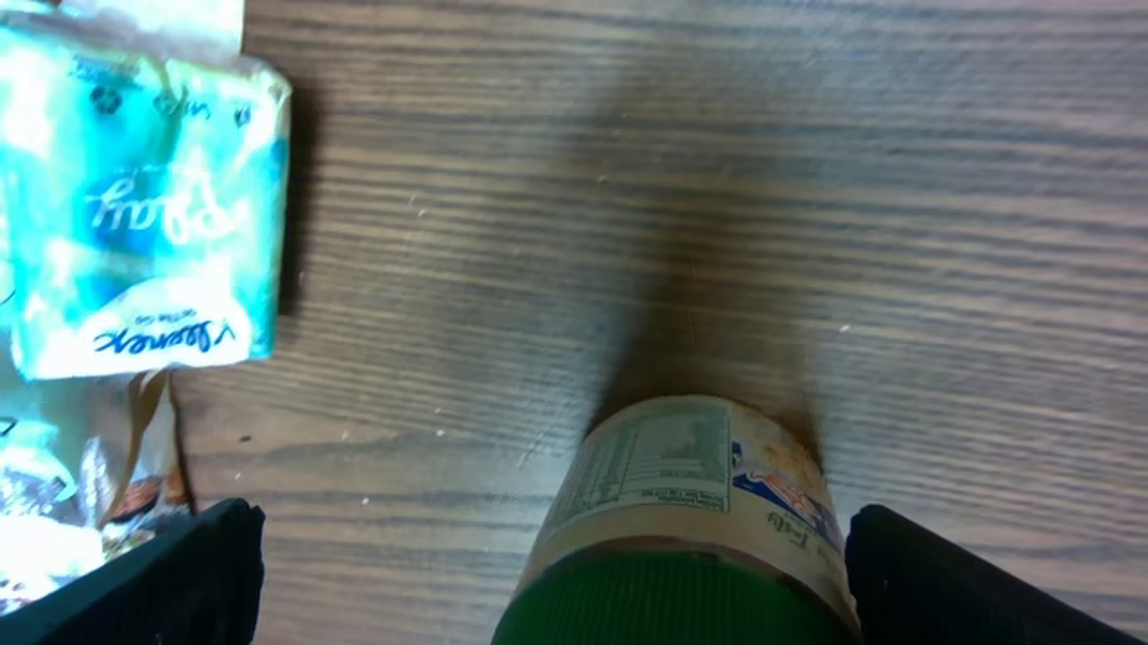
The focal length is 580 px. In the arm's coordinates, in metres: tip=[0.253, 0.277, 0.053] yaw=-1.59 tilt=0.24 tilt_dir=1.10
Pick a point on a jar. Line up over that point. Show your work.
Jar: at (691, 493)
Going straight down, the gripper lands at: (572, 518)
Gap right in the image ≈ 0.019 m
Gap up in the image ≈ 0.001 m
Image right, in the arm's axes = (cos(yaw), sin(yaw)) = (cos(-1.59), sin(-1.59)) = (-0.019, -1.000)
Image up, in the arm's axes = (-sin(yaw), cos(yaw)) = (1.000, -0.019)
Move = gap right × image right + gap up × image up = 0.019 × (-0.019, -1.000) + 0.001 × (1.000, -0.019) = (0.001, -0.019) m
Goal = tip + move = (0.253, 0.277) + (0.001, -0.019) = (0.254, 0.258) m
Length of the move = √(0.001² + (-0.019)²) = 0.019 m
Lined up to begin with (within 0.02 m)? 0.019 < 0.02, so yes
